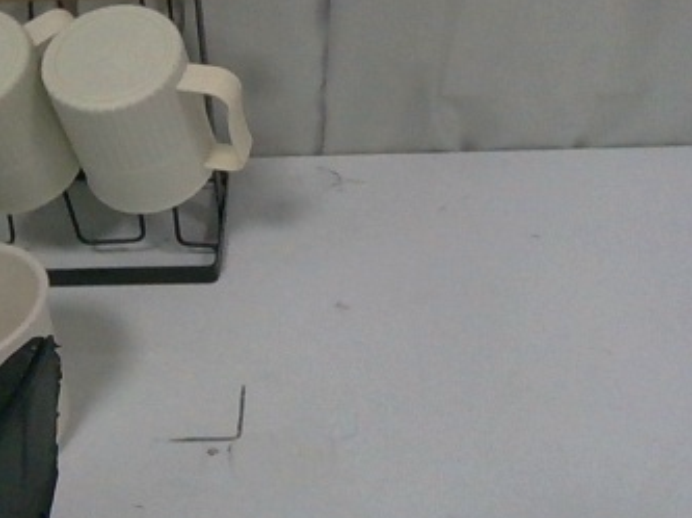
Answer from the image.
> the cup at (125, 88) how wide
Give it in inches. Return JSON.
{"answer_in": 3.5}
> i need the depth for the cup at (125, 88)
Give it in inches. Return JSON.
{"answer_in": 16.6}
